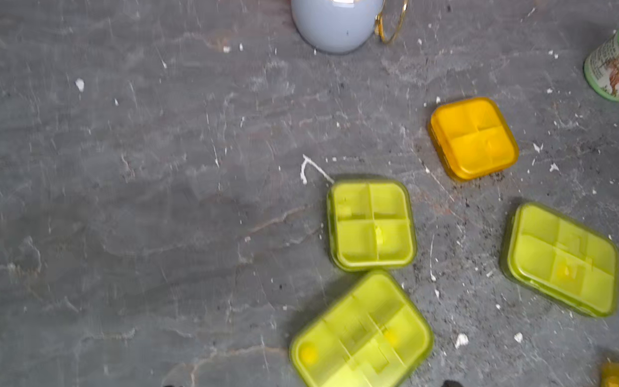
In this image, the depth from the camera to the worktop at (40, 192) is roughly 9.9 inches.
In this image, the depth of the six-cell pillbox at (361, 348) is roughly 8.9 inches.
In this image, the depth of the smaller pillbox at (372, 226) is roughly 10.3 inches.
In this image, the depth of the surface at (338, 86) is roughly 13.1 inches.
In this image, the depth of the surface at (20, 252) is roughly 9.2 inches.
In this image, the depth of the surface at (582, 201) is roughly 12.9 inches.
